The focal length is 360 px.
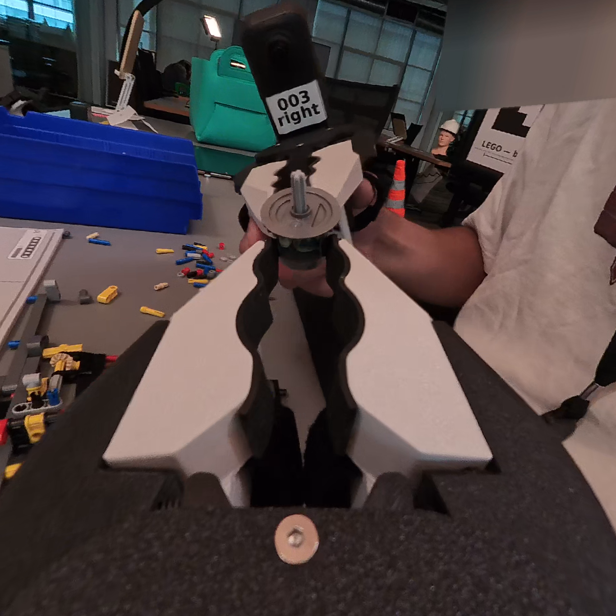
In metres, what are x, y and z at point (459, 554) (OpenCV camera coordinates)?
(0.020, 0.032, 0.051)

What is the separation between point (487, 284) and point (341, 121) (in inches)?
45.67

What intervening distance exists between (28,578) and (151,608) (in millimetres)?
20

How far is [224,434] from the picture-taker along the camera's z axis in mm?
69

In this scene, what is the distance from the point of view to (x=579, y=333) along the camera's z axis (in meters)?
0.284

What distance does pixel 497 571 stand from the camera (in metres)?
0.049

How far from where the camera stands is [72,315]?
12.31 inches

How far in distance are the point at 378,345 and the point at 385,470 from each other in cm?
2.9

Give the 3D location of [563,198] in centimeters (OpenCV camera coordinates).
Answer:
(21.8, -9.5, 30.8)

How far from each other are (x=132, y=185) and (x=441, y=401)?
0.486m

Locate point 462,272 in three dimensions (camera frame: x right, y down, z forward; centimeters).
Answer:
(18.1, -4.4, 42.5)

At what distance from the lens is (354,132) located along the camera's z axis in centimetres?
23.9

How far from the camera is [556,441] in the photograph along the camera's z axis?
0.069 meters

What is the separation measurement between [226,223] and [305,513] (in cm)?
58.1

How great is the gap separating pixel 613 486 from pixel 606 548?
0.855 ft

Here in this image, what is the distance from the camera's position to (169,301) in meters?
0.363

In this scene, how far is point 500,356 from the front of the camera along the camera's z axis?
13.21 inches

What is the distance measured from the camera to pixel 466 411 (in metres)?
0.074
